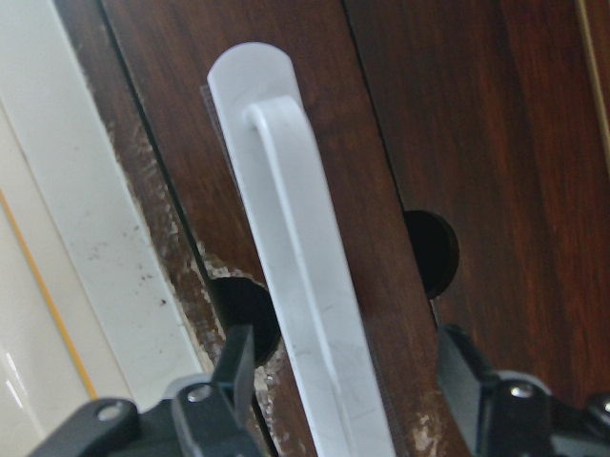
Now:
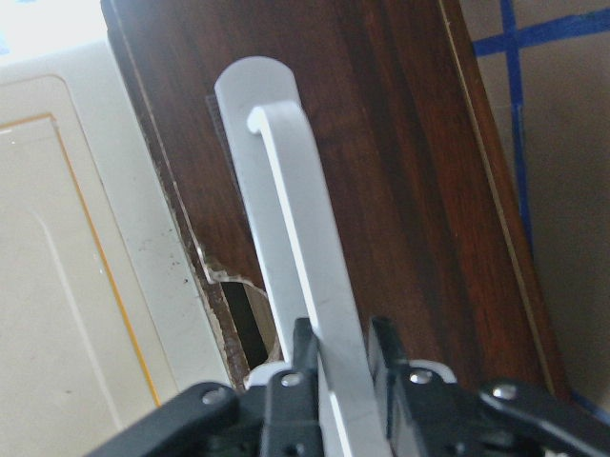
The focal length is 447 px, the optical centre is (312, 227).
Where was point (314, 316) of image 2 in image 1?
moved
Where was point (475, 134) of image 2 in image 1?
[590, 78]
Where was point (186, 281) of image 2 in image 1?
[163, 302]
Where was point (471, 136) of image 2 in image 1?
[584, 81]
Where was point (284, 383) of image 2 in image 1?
on the gripper
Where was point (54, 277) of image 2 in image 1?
out of view
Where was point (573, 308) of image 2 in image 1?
out of view
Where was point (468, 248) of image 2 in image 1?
[569, 247]
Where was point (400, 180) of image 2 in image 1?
[480, 148]
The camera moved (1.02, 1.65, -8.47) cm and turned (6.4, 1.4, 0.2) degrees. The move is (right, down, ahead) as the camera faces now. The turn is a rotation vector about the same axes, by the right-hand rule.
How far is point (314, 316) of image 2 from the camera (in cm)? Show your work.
Match in image 1: it moved, so can't triangulate
Depth ≈ 13.8 cm
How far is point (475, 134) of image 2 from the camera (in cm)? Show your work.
Match in image 1: (590, 78)
Lens distortion: small
With the camera's turn undone = (590, 78) rotated by (-6.4, -1.4, -0.2) degrees = (567, 133)
Disparity in x = 567 - 475 = 92 px
Pixels from centre = 567 - 312 = 255 px
Depth = (focal length * move right - pixels from centre * move ahead) / disparity = (447 * 1.02 - 255 * (-8.47)) / 92 = (455.94 - (-2159.85)) / 92 = 2615.79 / 92 = 28.4 cm
